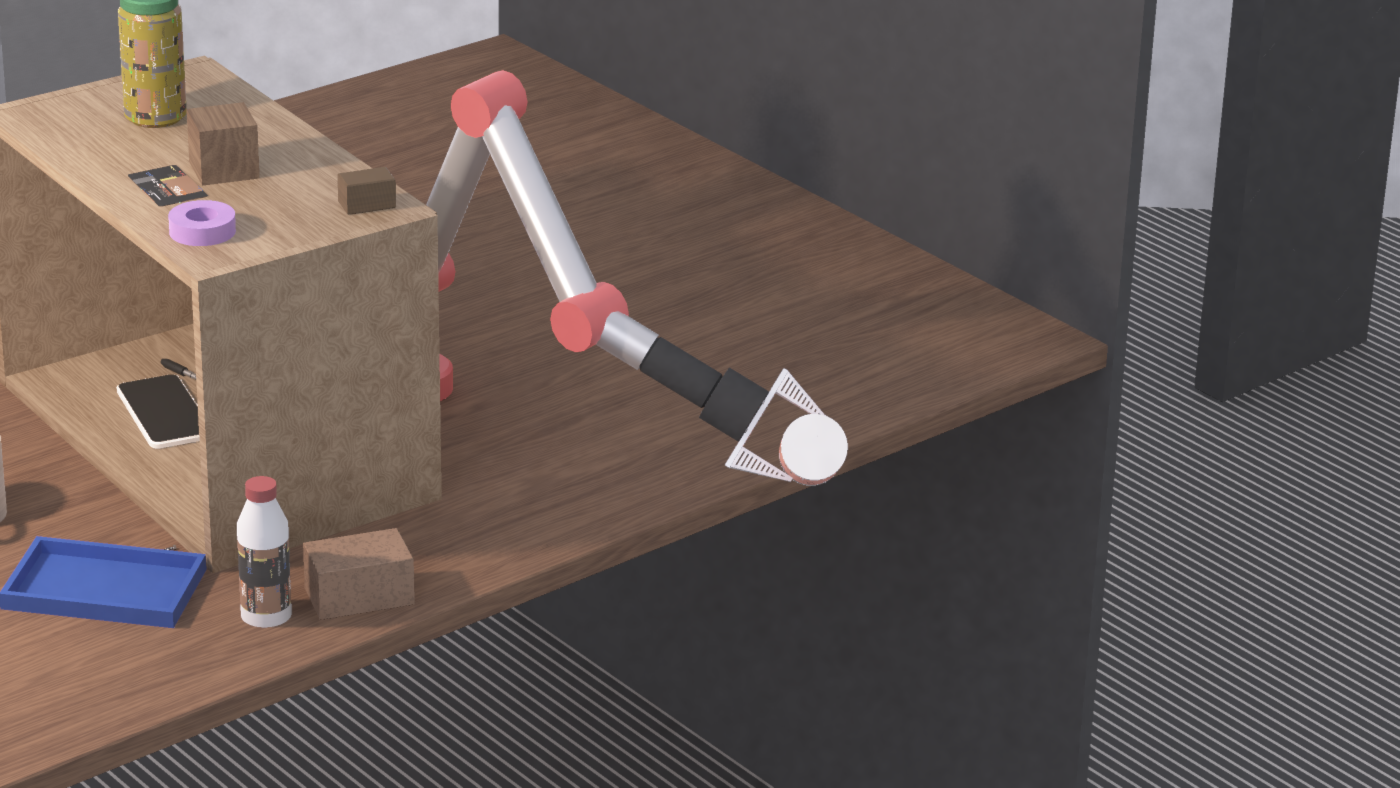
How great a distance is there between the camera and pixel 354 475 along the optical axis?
11.972ft

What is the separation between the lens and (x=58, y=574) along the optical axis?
3.577 m

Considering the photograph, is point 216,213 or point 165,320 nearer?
point 216,213

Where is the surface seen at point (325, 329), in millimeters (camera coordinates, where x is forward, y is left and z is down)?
(3550, 375, -65)

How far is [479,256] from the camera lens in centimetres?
424.2

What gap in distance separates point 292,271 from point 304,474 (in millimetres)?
232

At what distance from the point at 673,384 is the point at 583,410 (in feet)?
1.101

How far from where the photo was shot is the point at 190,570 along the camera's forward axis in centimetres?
356.0

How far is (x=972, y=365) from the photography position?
158.42 inches

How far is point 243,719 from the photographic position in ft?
16.377

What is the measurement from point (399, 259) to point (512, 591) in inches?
13.96

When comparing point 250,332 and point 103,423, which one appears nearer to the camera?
point 250,332

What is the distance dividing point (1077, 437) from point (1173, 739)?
96.8cm

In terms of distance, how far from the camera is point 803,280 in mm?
4204

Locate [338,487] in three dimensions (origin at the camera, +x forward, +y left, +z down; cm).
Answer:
(364.3, 37.1, 9.6)

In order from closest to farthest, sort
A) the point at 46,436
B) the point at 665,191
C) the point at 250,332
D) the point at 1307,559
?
the point at 250,332 < the point at 46,436 < the point at 665,191 < the point at 1307,559

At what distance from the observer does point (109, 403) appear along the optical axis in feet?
12.704

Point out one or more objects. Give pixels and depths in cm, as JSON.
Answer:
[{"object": "bottle", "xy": [263, 556], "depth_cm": 346.5}, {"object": "box", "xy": [358, 573], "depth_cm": 350.7}]
